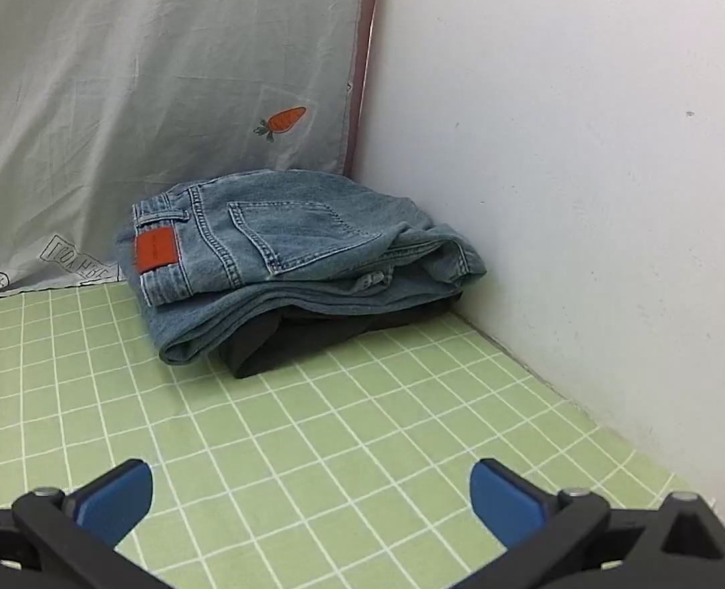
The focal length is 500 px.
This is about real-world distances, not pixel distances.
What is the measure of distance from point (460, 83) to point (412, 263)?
0.680 feet

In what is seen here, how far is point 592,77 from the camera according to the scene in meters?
0.362

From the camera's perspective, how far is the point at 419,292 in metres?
0.508

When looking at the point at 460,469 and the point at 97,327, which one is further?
the point at 97,327

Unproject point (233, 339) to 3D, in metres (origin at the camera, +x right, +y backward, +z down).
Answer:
(-0.115, -0.432, 0.040)

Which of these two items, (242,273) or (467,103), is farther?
(467,103)

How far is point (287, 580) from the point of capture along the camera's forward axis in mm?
264

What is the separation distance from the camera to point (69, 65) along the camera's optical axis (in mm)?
473

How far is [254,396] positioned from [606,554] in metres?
0.375

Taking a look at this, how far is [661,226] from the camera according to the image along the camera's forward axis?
1.102 feet

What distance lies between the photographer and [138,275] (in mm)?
447

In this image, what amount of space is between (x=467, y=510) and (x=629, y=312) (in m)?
0.208

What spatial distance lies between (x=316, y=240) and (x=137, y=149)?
10.57 inches

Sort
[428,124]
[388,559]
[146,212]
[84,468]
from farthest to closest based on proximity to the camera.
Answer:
[428,124], [146,212], [84,468], [388,559]

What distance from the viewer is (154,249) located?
0.432 meters

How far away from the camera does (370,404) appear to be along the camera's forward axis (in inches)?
16.72

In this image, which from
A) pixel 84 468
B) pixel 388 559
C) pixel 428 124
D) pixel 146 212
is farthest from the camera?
pixel 428 124

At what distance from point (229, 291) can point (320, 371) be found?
0.113m

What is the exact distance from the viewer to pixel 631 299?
1.221 ft

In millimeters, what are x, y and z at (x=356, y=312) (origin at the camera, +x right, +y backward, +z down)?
(-5, -479, 17)

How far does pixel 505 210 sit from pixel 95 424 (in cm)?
43.2

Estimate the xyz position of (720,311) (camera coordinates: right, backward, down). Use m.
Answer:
(0.265, -0.298, 0.006)

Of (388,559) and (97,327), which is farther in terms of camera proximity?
(97,327)
